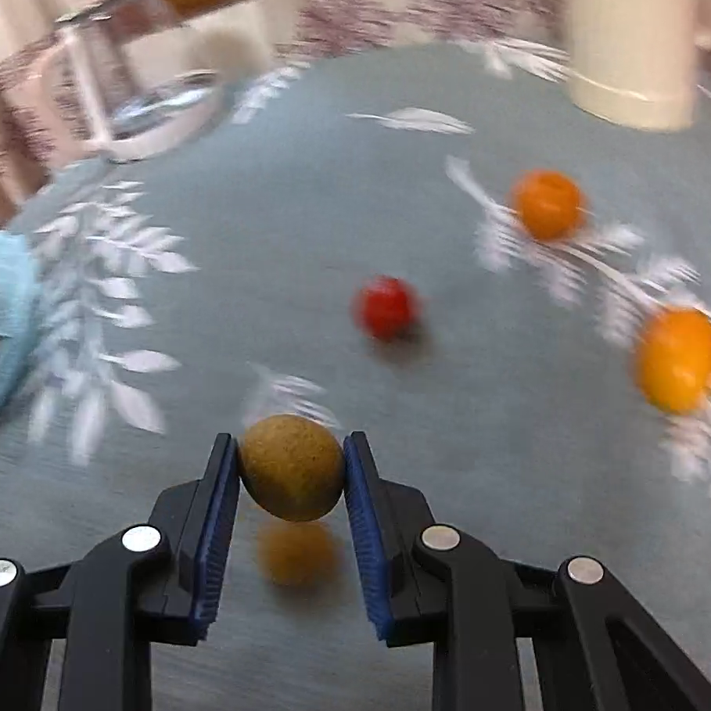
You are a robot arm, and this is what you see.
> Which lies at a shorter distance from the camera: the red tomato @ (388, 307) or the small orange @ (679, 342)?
Pretty sure it's the small orange.
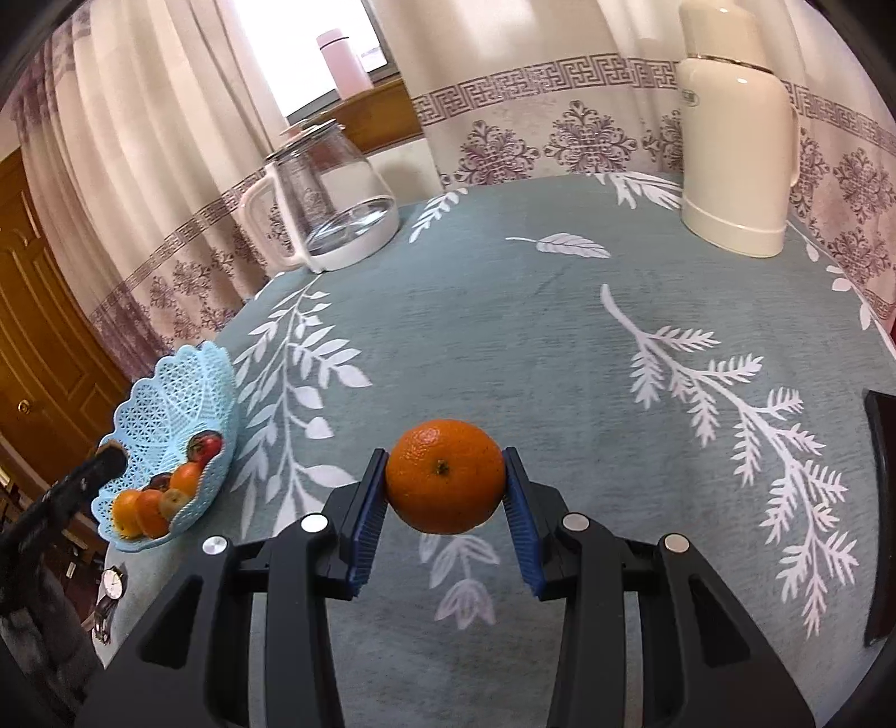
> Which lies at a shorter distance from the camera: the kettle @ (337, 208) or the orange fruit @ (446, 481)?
Pretty sure it's the orange fruit.
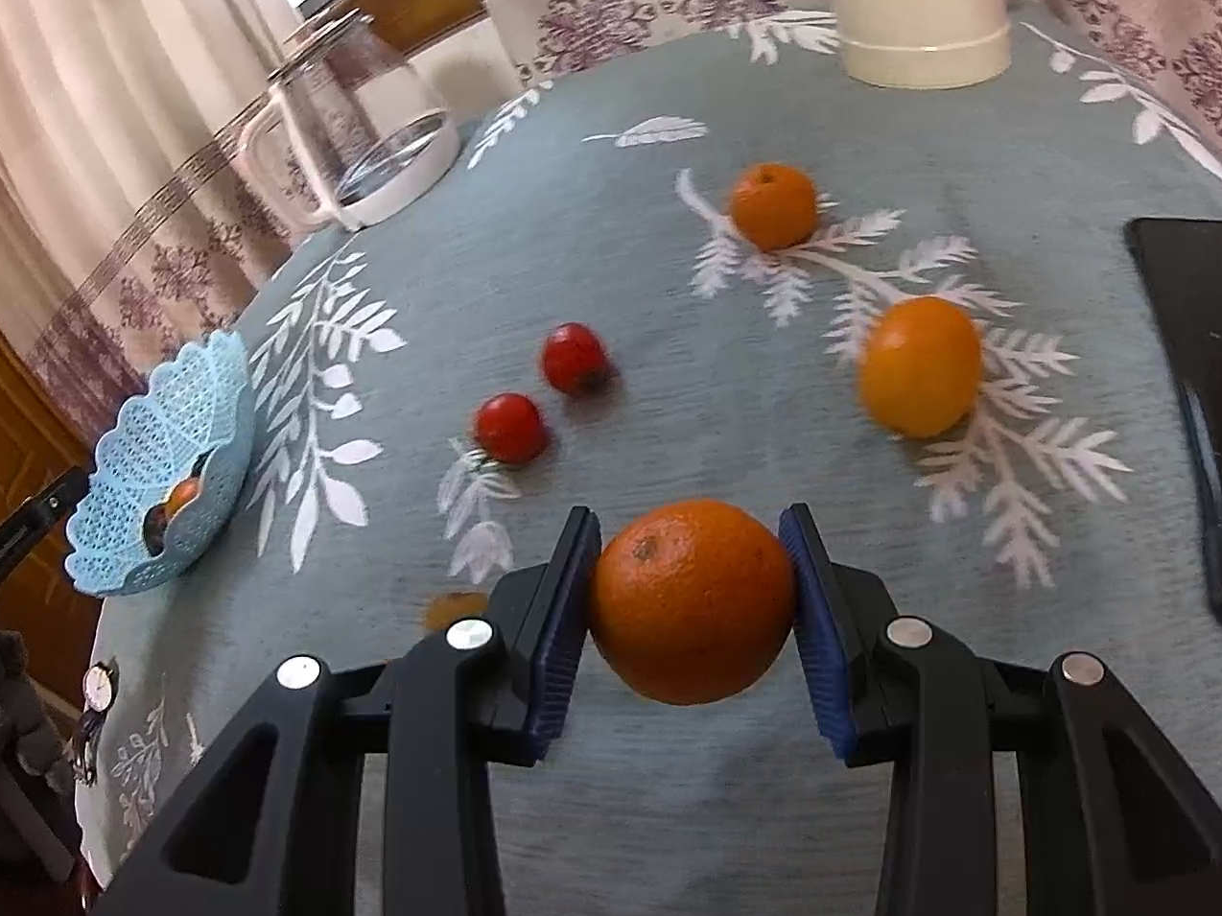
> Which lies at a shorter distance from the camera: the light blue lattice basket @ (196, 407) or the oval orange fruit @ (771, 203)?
Pretty sure it's the oval orange fruit.
